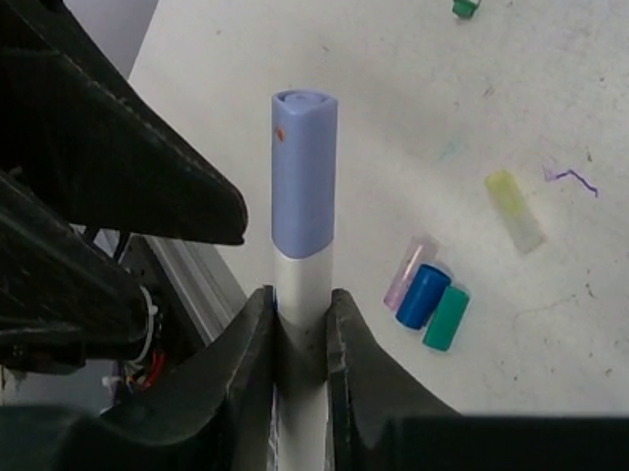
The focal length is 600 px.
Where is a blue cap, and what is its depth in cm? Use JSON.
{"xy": [430, 283], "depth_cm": 29.7}
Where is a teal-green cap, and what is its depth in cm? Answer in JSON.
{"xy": [447, 316], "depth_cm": 29.2}
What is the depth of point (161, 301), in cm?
51.4
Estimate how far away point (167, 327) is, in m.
0.506
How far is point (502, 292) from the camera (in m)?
0.279
